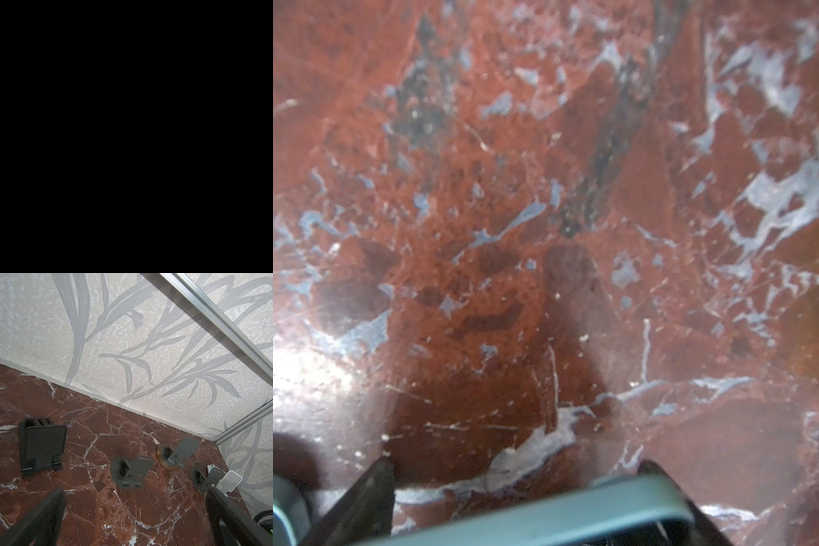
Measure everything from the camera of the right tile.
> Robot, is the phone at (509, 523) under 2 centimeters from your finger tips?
no
